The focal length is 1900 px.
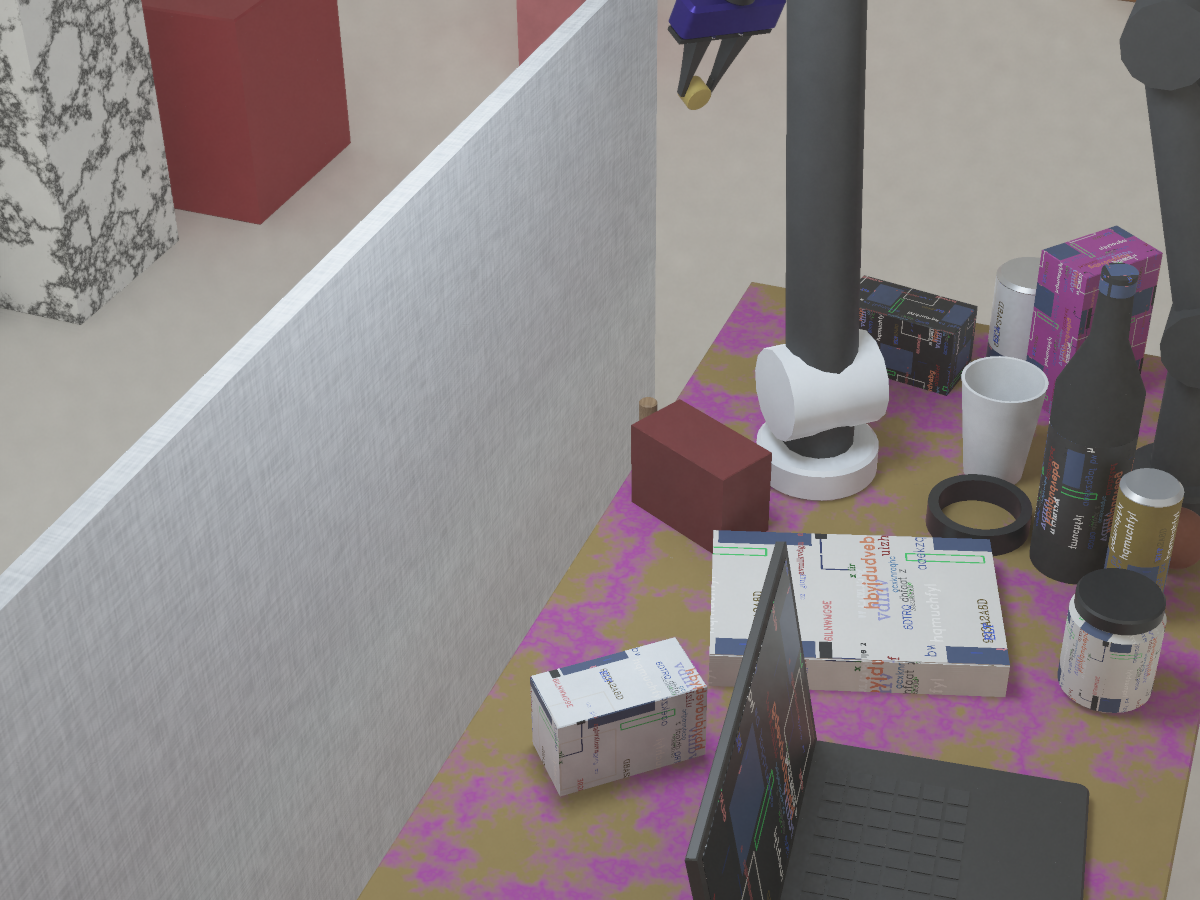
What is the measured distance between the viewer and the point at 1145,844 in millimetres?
1447

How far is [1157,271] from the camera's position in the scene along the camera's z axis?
1.858 meters

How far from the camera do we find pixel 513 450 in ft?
6.157

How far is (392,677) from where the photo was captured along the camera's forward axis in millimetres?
1703

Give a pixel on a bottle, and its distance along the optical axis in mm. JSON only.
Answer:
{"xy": [1090, 438], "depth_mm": 1611}

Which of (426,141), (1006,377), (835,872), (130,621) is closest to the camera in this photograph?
(130,621)

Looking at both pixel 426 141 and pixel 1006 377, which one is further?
pixel 426 141

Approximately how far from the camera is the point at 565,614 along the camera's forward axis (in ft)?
5.495

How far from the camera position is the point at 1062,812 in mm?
1458

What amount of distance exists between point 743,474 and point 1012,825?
411 mm

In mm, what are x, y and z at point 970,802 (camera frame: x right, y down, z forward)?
(287, 273, 1468)

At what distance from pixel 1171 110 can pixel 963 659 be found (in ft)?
1.594

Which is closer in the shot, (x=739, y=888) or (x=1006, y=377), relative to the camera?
(x=739, y=888)

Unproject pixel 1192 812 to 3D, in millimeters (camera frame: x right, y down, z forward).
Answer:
(745, 456, 2384)

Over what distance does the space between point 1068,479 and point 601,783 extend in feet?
1.609

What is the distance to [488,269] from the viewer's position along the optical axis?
1719mm

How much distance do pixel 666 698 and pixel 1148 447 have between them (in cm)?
61.1

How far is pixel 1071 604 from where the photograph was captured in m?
1.552
